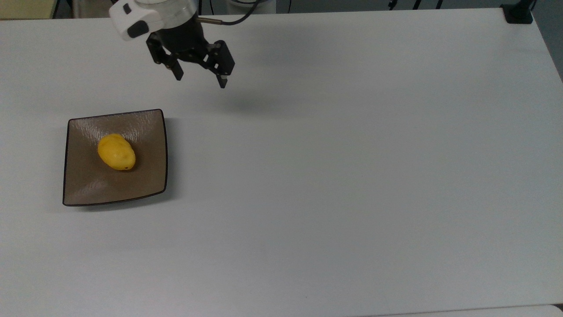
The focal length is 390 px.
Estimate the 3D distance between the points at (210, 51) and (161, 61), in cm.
11.7
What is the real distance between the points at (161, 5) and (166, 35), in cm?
6.3
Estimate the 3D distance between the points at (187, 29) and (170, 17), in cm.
4.0
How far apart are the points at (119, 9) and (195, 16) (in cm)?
11.0
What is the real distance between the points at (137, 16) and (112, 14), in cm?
5.1
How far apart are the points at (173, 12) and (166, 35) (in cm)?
5.2
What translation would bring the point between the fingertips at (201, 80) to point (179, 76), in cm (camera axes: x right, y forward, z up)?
-4.3, 0.3, 0.8
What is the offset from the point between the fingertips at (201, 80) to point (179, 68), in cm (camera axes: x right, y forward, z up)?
-4.1, -0.3, 2.2
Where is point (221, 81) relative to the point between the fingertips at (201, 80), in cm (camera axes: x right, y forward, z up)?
4.3, -3.0, -0.8
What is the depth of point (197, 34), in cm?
63.7
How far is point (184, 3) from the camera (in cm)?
57.1
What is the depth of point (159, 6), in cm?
55.5
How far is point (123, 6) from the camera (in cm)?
57.8
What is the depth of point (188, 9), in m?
0.585
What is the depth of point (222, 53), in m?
0.664
